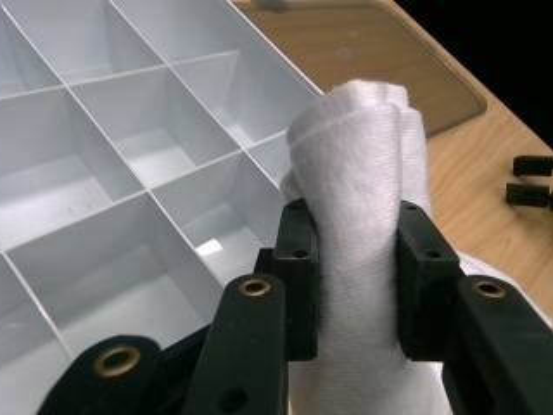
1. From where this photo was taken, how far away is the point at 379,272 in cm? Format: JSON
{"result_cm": 8.6}
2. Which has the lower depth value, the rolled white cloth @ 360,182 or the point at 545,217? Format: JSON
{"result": "rolled white cloth @ 360,182"}
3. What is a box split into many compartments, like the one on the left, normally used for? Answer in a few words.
Sorting and storing small items
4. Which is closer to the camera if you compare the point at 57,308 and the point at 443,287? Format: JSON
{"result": "point at 443,287"}
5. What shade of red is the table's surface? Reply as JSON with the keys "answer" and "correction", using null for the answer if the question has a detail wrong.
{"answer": null, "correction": "The table's surface isn't red; it is a light brown wood-grain colour."}
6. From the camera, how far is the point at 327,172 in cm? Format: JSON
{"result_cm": 9.0}
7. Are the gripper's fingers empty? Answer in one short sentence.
No, they are holding a piece of fabric.
